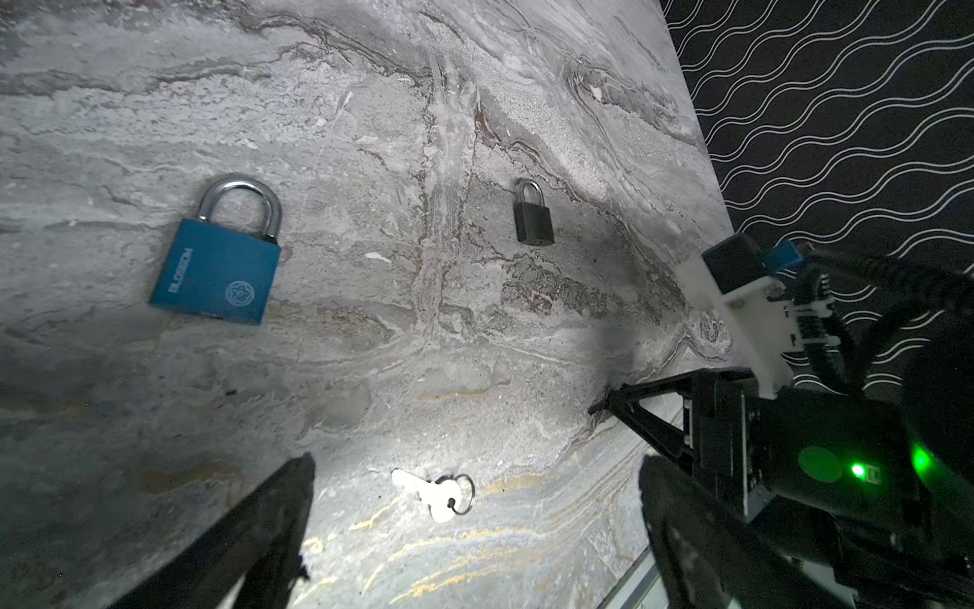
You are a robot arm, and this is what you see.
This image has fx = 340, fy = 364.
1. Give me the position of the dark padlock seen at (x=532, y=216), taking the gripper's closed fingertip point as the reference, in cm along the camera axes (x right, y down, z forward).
(4.3, -10.1, 17.1)
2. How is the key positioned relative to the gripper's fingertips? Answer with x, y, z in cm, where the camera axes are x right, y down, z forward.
(-2.3, 5.4, 9.0)
